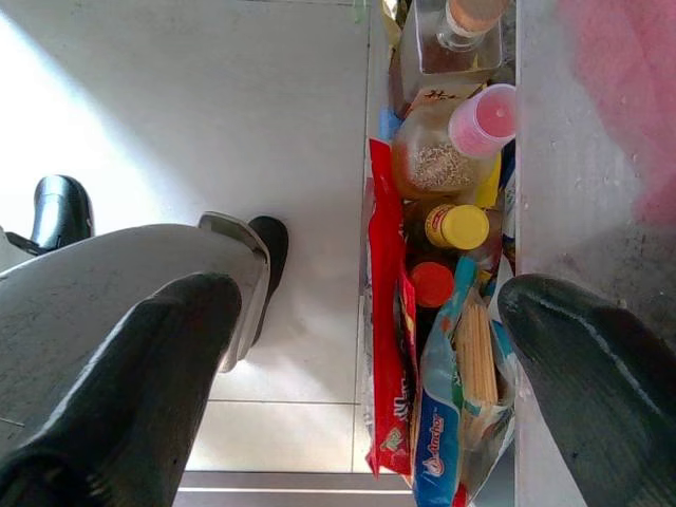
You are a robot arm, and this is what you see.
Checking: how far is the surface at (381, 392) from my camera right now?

13.4 in

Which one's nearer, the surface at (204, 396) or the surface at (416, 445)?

The surface at (204, 396)

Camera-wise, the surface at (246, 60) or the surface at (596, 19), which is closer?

The surface at (596, 19)

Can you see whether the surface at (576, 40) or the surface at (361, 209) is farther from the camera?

The surface at (361, 209)

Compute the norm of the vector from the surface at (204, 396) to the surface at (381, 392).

10.9 in

